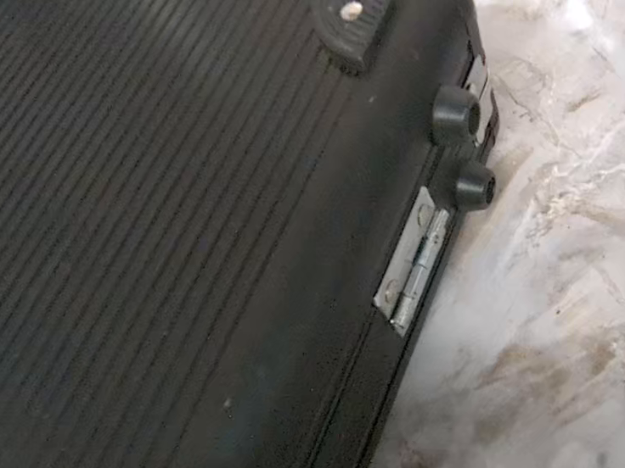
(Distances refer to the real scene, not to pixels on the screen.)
distance between pixel (x=474, y=373) and pixel (x=216, y=333):
2.9 inches.
estimated 3D distance, pixel (x=67, y=447) to pixel (x=492, y=344):
4.1 inches.
range to pixel (x=216, y=333):
5.0 inches.
depth order pixel (x=474, y=373) vs pixel (x=273, y=398) - farther:
Pixel (x=474, y=373).
